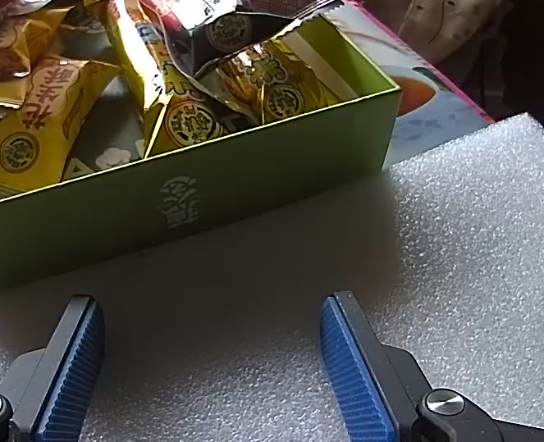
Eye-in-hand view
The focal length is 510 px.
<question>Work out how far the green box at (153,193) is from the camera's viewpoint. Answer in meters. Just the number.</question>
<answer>0.130</answer>
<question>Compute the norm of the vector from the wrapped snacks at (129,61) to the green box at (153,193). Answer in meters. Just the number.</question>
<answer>0.076</answer>
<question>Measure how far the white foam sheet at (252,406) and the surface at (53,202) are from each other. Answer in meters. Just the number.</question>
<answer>0.070</answer>
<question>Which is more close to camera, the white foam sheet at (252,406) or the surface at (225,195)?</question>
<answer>white foam sheet at (252,406)</answer>
